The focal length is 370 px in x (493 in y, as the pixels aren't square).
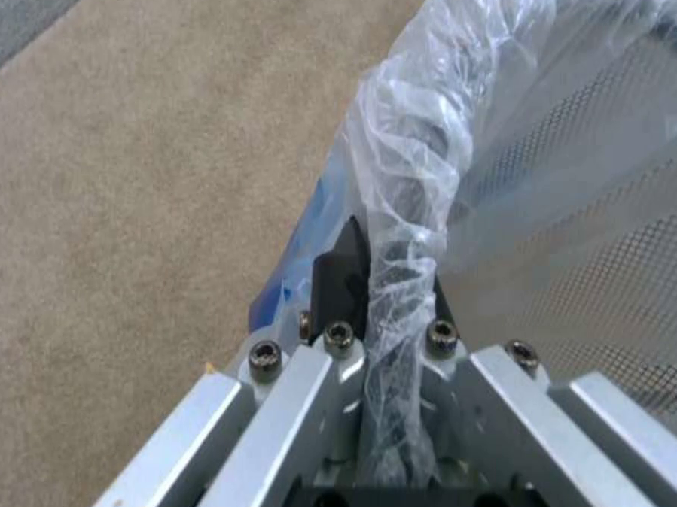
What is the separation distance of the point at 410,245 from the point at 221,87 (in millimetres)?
556

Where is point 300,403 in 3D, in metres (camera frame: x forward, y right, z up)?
(0.077, -0.008, -0.023)

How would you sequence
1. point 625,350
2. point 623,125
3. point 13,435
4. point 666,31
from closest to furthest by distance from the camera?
point 666,31 → point 623,125 → point 625,350 → point 13,435

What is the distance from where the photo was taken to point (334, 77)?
627 millimetres

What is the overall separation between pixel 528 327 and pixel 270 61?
1.766 ft

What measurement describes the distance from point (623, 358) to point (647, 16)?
0.413 ft

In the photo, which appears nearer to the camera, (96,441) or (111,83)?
(96,441)

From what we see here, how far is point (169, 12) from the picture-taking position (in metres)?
0.646

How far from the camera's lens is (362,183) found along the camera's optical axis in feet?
0.397

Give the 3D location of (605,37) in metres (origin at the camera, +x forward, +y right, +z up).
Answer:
(0.148, 0.106, 0.064)

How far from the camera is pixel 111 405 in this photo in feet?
1.262

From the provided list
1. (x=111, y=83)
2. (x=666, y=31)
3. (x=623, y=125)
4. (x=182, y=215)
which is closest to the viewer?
(x=666, y=31)

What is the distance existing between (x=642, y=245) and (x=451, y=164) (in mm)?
133

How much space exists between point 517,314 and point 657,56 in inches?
4.54

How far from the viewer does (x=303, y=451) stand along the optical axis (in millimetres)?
76

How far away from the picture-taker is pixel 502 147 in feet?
0.574

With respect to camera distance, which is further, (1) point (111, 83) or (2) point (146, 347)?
(1) point (111, 83)

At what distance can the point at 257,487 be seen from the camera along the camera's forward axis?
62 mm

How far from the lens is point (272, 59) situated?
62.7cm

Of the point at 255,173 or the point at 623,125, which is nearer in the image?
the point at 623,125

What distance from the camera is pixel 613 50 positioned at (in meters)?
0.151

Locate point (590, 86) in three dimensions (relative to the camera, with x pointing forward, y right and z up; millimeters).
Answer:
(161, 109, 54)

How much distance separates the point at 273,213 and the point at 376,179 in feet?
1.322
